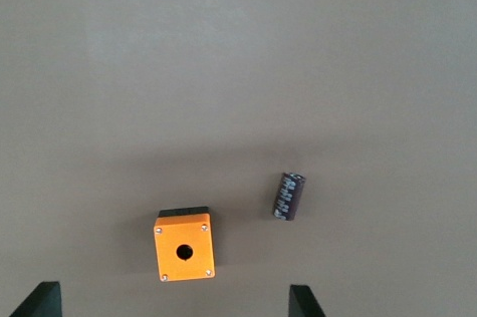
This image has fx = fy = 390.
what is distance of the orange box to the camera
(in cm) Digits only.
49.8
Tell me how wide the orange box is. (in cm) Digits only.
7.1
